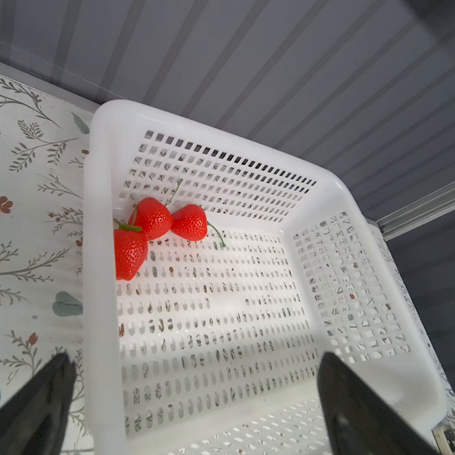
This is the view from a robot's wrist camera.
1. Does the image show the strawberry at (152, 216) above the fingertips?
Yes.
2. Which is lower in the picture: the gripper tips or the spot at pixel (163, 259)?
The gripper tips are lower in the picture.
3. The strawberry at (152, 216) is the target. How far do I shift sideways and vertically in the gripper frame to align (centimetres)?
You'd move 3.8 cm left and 4.6 cm down.
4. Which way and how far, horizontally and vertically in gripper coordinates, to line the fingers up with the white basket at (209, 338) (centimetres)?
Move 1.7 cm right and 15.6 cm down.
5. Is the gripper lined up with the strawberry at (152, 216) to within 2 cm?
no
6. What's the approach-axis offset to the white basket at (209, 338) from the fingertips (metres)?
0.139 m or so.
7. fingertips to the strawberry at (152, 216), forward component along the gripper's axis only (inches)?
Roughly 6.9 in ahead of the tips.
